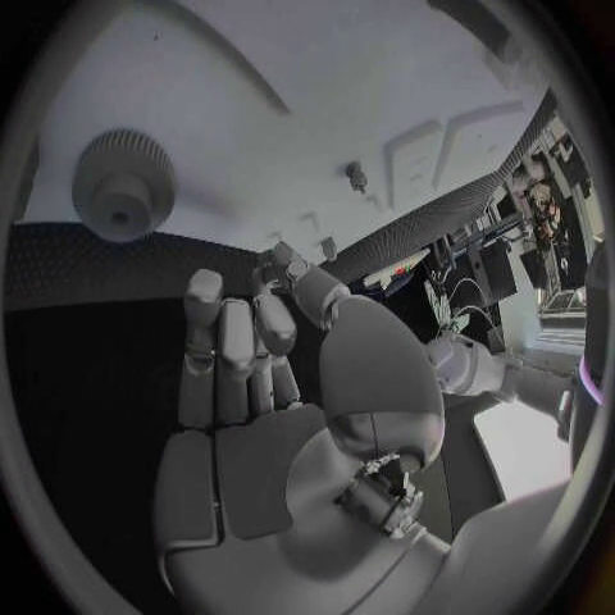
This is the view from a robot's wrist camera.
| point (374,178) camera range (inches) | 5.6 |
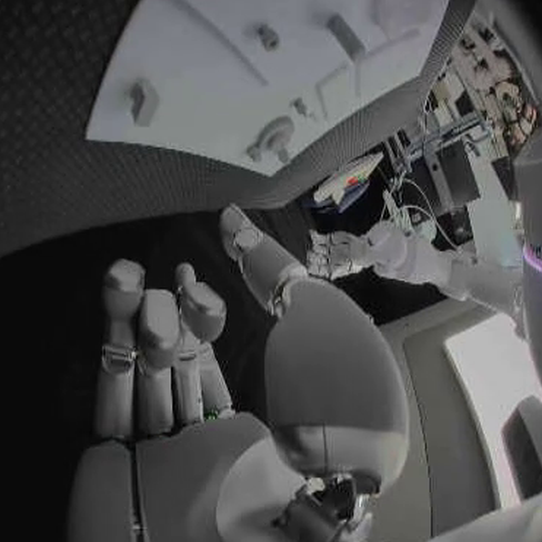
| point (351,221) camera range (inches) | 117.0 |
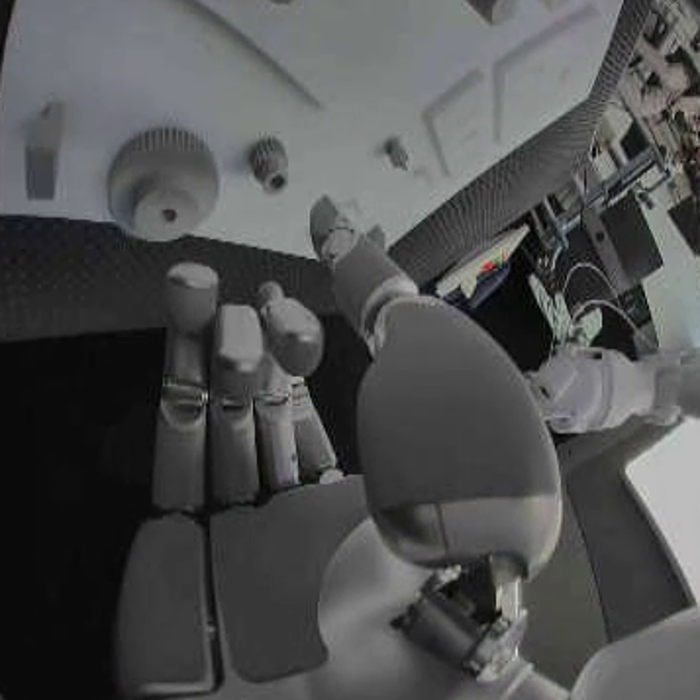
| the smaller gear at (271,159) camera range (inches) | 4.9 |
